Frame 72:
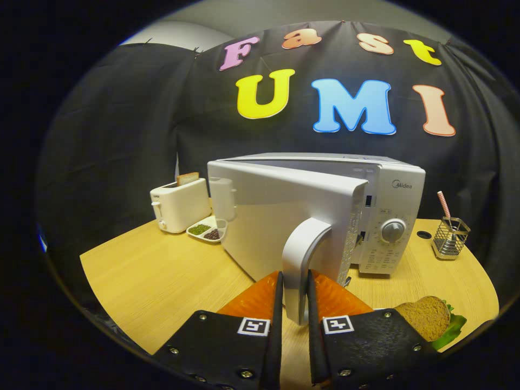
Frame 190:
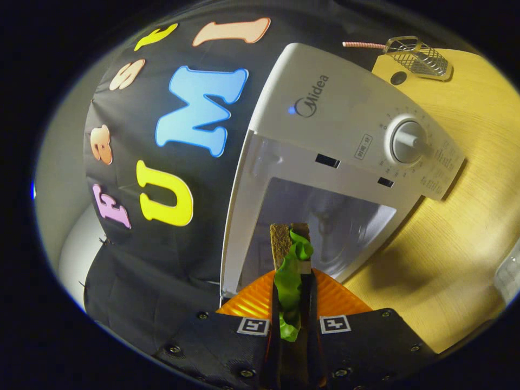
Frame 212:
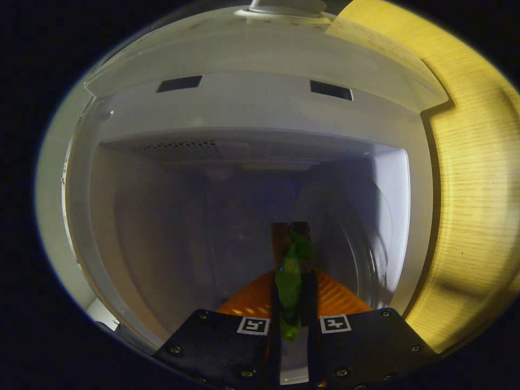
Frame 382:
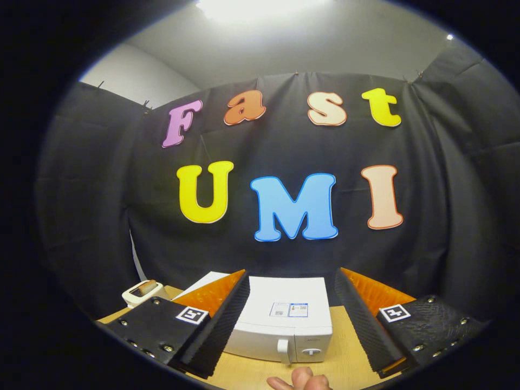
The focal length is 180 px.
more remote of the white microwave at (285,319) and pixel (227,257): pixel (227,257)
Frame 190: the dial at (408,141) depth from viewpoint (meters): 0.09
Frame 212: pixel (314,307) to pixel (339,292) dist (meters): 0.02
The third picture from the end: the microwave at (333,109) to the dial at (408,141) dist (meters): 0.07
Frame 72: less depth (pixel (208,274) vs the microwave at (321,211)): microwave at (321,211)
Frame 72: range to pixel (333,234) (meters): 0.12
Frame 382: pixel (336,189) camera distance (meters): 0.63
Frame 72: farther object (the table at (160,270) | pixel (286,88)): pixel (286,88)
